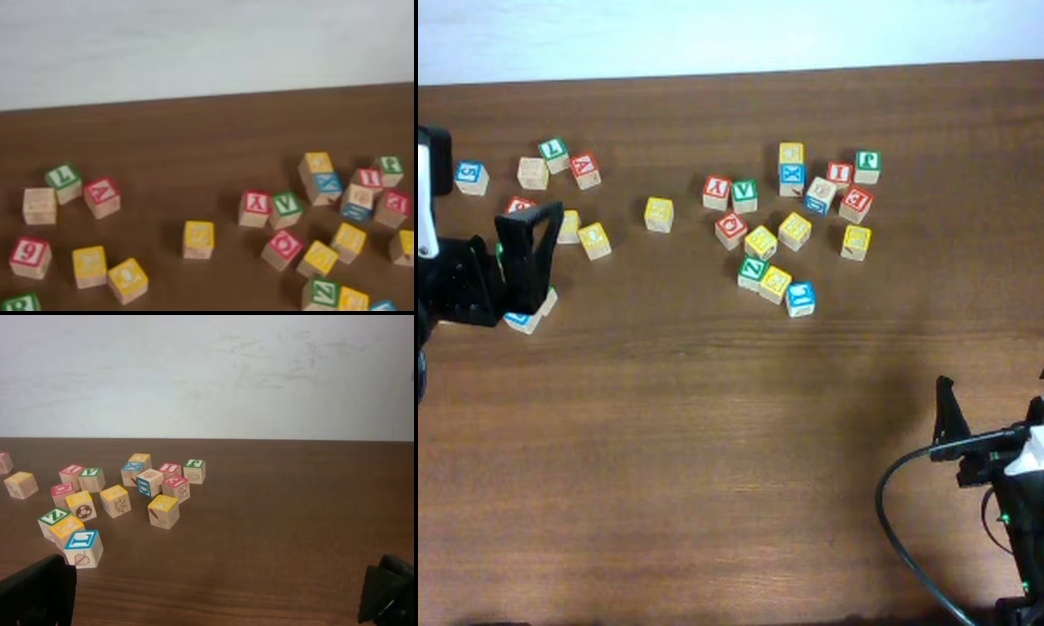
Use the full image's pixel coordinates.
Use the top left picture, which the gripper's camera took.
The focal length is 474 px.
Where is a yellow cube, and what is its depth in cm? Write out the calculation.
Location: (90, 266)
Endpoints: (87, 247), (93, 287)
Apparent size = √((93 − 87)² + (287 − 247)²) = 40 px
Real size ≈ 4.1 cm
Distance = focal length × real size / apparent size = 474 × 4.1 / 40 = 48.6 cm
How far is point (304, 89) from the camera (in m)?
0.733
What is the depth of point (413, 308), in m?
0.538
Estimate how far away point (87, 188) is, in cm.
52.8
